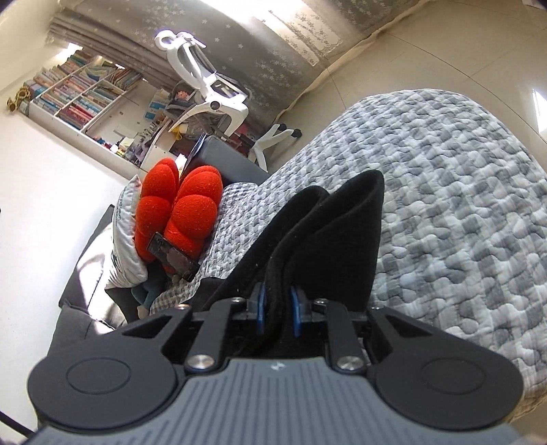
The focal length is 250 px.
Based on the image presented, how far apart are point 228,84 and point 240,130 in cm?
50.9

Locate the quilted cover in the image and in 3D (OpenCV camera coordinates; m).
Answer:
[462, 192], at (0.196, -0.036, 0.213)

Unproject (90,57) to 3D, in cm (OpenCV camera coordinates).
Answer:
(-167.4, -153.2, 143.5)

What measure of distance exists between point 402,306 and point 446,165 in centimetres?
16.9

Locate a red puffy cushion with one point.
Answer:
(181, 212)

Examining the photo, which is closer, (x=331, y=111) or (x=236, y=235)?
(x=236, y=235)

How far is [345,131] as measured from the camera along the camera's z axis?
43.0 cm

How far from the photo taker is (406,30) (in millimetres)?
1176

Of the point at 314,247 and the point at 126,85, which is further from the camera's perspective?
the point at 126,85

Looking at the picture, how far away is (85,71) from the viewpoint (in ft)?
4.519

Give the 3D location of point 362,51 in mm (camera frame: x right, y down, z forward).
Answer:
(666, -1333, 1515)

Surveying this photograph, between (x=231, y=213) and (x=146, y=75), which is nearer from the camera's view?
(x=231, y=213)

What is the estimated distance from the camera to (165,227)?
751mm

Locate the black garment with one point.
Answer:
[335,233]

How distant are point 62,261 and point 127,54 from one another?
5.908 feet

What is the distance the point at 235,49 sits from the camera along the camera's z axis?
161.4 centimetres

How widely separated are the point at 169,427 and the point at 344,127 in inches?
19.11

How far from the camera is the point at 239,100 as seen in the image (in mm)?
1355

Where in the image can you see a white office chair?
[212,99]

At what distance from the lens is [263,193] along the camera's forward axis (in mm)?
579

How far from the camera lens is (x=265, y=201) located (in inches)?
21.74
